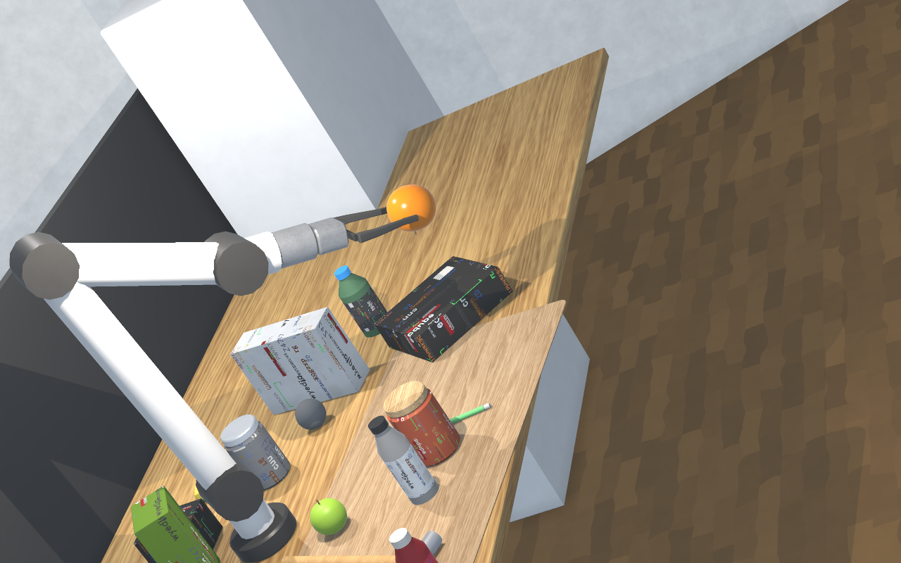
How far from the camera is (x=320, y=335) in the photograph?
10.183 feet

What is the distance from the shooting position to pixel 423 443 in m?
2.773

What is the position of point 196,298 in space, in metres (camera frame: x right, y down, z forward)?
(-0.551, 0.037, 3.719)

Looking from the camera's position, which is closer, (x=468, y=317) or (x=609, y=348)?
(x=468, y=317)

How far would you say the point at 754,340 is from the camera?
438.8 centimetres

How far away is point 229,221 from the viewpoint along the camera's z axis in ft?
12.868

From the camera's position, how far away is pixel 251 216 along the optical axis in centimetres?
390.4

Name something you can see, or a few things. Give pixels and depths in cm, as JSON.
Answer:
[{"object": "pen", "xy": [470, 413], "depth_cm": 286.5}, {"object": "bottle", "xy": [360, 300], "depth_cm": 328.0}]

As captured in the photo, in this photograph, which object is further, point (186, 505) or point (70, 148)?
point (70, 148)

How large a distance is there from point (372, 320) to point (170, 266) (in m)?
0.694

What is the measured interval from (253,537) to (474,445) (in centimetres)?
40.3

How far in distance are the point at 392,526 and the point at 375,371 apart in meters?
0.530

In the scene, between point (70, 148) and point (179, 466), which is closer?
point (179, 466)

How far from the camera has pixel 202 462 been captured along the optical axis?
2.771 metres

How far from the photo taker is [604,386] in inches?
180.27

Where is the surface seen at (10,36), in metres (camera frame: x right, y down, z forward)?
(-1.346, -0.749, 5.245)

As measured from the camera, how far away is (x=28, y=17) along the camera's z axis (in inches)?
206.17

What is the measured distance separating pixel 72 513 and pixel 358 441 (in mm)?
553
